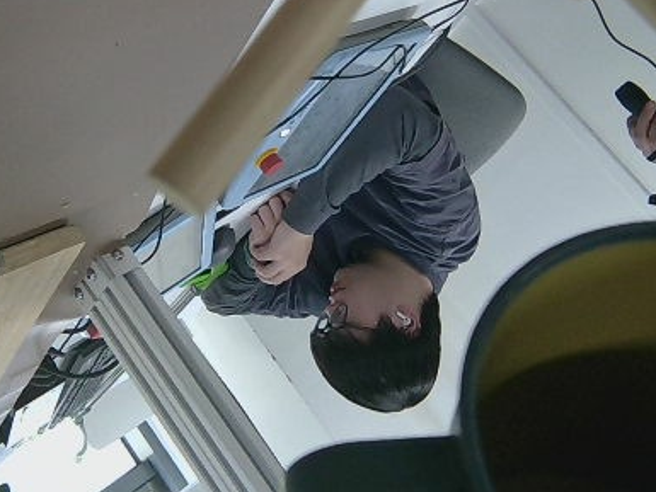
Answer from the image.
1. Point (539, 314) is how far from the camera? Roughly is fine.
Roughly 14 centimetres
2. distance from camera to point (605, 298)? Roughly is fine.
Roughly 15 centimetres
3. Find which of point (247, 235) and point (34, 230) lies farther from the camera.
Point (247, 235)
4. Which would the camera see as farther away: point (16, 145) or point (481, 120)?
Point (481, 120)
